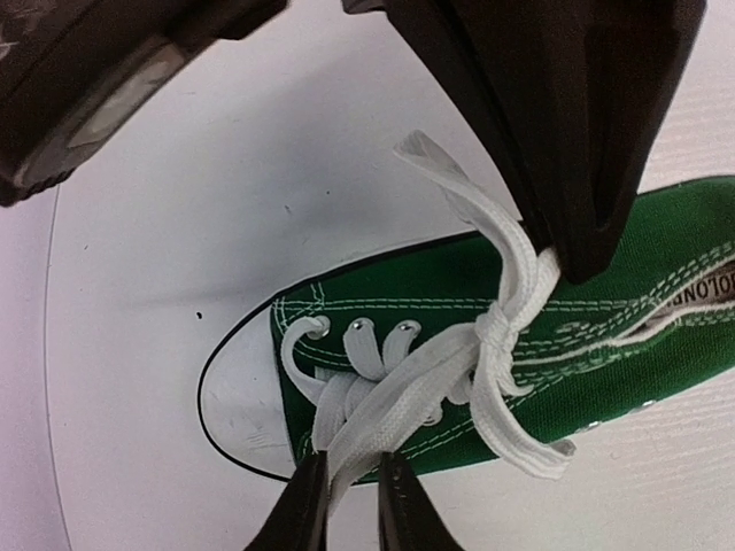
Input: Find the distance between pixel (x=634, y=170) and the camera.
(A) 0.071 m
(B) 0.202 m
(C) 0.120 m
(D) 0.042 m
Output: (A) 0.071 m
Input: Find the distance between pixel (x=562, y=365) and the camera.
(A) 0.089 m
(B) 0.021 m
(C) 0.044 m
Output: (A) 0.089 m
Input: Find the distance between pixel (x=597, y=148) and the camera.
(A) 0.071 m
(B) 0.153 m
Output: (A) 0.071 m
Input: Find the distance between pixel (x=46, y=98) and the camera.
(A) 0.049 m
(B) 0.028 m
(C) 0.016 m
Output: (B) 0.028 m
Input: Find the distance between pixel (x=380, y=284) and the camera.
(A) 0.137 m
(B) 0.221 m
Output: (A) 0.137 m
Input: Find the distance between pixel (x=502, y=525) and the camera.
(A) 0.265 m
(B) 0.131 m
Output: (B) 0.131 m
